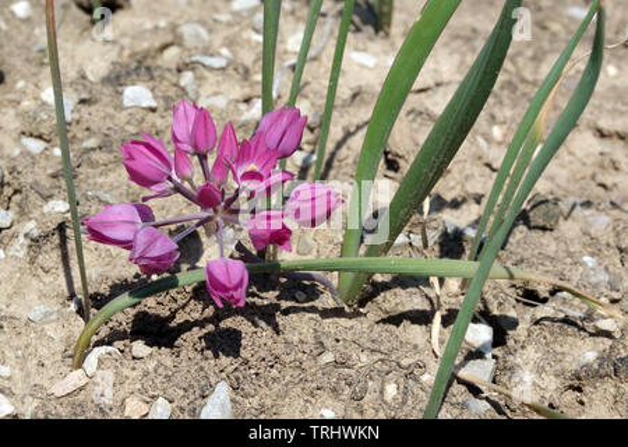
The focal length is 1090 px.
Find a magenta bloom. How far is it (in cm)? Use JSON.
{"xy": [117, 224], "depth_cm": 22.8}
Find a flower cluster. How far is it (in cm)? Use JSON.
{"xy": [215, 193], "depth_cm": 22.8}
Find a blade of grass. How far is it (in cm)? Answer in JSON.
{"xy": [321, 266], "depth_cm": 23.9}
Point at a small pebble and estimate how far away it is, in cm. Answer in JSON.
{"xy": [70, 383], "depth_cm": 24.7}
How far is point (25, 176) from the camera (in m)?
0.293
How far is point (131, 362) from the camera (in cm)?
25.3
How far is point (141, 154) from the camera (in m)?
0.229
